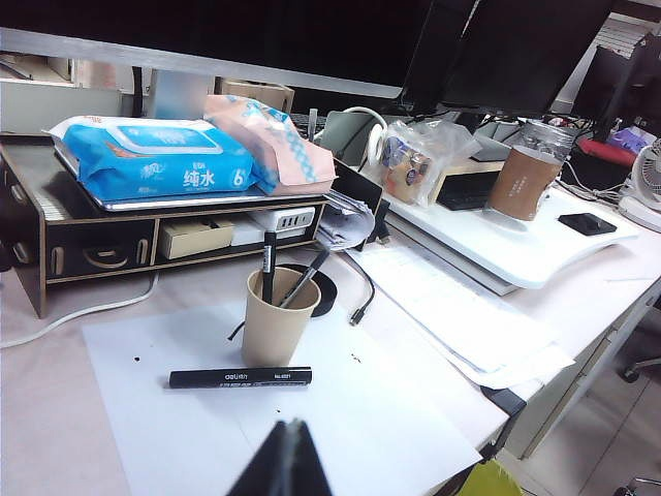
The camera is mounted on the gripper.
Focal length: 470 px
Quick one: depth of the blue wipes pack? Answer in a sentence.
Measured from the camera, the blue wipes pack is 46.4 centimeters away.
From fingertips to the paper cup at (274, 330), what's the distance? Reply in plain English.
Distance from the fingertips to the paper cup at (274, 330): 36.0 centimeters.
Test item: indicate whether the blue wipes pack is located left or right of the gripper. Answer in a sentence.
To bring the tool in line with the blue wipes pack, nudge it left.
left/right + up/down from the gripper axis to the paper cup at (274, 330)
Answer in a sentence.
The alignment correction needed for the paper cup at (274, 330) in the end effector's frame is 5.6 centimeters to the left and 20.6 centimeters down.
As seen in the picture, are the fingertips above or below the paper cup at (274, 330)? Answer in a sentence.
The fingertips appear below the paper cup at (274, 330) in the picture.
